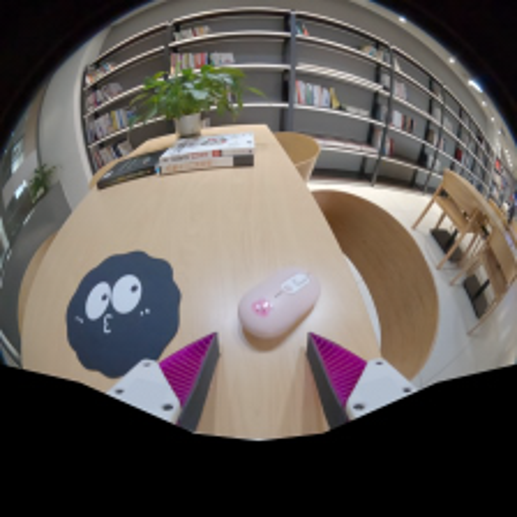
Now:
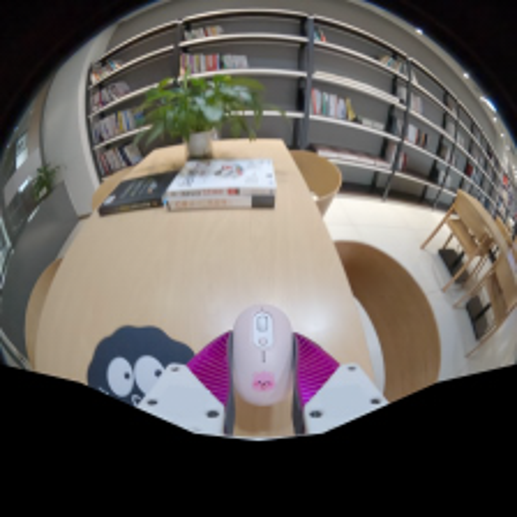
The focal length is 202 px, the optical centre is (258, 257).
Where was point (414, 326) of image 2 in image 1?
[400, 262]
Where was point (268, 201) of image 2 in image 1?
[248, 160]
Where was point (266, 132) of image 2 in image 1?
[252, 120]
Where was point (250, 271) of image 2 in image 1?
[229, 205]
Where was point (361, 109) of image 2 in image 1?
[345, 98]
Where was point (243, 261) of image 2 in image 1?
[224, 200]
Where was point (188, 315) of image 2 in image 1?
[171, 239]
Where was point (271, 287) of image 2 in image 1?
[248, 215]
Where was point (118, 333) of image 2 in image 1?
[106, 263]
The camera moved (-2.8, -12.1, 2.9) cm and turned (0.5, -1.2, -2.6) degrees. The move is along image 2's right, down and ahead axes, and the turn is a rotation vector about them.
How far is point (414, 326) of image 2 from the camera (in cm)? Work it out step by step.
In image 1: (400, 262)
Lens distortion: too large to triangulate
Depth by eye ~ 31.5 cm
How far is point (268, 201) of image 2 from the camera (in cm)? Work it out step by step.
In image 1: (248, 160)
Lens distortion: too large to triangulate
Depth by eye ~ 46.1 cm
